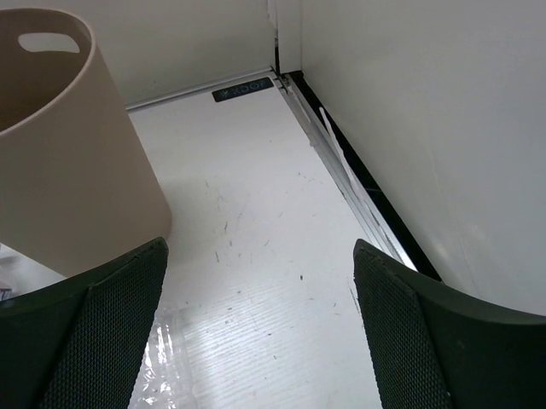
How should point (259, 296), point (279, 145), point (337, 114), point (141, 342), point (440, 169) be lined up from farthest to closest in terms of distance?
point (337, 114)
point (279, 145)
point (259, 296)
point (440, 169)
point (141, 342)

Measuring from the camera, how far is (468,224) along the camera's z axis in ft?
1.107

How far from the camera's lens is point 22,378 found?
0.066 meters

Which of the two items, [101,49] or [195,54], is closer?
[101,49]

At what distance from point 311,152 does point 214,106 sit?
200 mm

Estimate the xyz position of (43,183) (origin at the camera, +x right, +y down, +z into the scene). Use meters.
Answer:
(-0.176, -0.020, 0.253)

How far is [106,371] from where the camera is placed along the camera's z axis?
96mm

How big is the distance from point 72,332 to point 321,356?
0.312 m

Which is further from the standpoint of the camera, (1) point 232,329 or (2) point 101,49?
(2) point 101,49

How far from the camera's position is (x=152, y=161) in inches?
20.47

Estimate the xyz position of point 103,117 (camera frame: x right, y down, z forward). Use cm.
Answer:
(-13.9, -7.6, 27.2)

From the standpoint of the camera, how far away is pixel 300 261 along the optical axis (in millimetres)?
410

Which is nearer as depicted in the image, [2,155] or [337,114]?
[2,155]

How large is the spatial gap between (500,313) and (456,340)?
0.56 inches

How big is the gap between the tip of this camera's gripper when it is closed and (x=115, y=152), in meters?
0.214

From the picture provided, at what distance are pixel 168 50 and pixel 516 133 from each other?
53.7 centimetres

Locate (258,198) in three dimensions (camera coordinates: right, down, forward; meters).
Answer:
(-0.021, -0.016, 0.467)

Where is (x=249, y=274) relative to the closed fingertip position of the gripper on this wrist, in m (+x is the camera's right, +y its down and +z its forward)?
(-0.022, 0.062, 0.254)

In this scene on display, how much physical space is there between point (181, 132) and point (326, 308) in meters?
0.366

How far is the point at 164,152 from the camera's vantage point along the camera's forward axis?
529 mm

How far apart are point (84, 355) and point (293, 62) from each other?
0.665 meters

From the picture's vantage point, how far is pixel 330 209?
1.474 feet

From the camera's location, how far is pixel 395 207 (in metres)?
0.473

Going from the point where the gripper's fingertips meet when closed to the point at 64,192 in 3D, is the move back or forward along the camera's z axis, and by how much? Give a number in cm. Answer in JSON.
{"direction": "forward", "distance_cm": 12.2}

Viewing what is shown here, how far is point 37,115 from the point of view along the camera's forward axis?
8.53 inches

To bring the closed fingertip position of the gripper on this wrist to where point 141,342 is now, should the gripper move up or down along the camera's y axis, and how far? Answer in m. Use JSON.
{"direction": "down", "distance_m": 0.032}

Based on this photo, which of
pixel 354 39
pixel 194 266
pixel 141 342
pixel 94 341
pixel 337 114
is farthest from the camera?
pixel 337 114
